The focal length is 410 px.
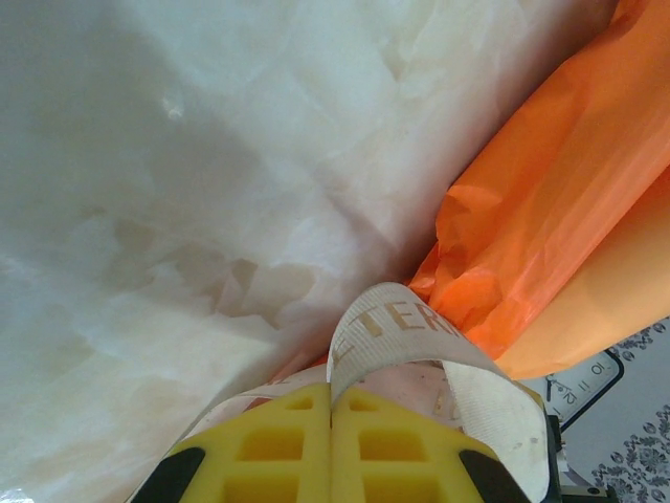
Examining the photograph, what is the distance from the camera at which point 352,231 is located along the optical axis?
142 mm

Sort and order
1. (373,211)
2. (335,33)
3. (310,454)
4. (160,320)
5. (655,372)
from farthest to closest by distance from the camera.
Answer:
(655,372) > (373,211) > (160,320) > (335,33) > (310,454)

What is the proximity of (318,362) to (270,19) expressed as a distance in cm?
15.0

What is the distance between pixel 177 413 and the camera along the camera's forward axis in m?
0.151

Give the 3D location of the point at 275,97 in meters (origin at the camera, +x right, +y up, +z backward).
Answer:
(-0.012, 0.035, -0.091)

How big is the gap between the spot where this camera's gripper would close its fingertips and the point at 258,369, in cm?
7.8

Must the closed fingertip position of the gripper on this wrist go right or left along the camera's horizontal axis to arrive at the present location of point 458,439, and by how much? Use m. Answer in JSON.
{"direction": "right", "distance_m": 0.021}

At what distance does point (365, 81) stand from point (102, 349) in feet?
0.320

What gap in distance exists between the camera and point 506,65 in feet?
0.436

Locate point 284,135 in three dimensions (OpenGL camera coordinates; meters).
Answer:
(-0.010, 0.029, -0.099)

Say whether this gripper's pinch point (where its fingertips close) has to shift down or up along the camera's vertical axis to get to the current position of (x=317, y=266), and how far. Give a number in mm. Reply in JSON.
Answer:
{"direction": "up", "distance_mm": 30}

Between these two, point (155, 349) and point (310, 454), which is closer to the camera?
point (310, 454)

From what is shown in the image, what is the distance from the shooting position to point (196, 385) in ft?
0.478

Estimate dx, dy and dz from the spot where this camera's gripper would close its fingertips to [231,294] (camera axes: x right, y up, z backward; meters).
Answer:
(-0.030, 0.022, -0.032)

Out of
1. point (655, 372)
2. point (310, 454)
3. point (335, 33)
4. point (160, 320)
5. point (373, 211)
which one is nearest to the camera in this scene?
point (310, 454)

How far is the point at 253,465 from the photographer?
0.199ft

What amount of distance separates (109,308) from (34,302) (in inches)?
0.65

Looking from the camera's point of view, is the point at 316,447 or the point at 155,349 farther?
the point at 155,349

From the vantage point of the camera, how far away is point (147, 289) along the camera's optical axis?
0.104 meters

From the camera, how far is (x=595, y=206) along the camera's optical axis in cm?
11.6

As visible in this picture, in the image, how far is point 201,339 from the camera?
13.1 cm

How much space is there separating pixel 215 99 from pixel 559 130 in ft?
0.329

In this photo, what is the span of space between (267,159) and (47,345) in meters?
0.068

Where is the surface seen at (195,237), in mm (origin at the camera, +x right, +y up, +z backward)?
(-33, 4, -103)

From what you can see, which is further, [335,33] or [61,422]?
[61,422]

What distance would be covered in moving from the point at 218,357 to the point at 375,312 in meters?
0.065

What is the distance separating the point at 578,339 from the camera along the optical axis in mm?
146
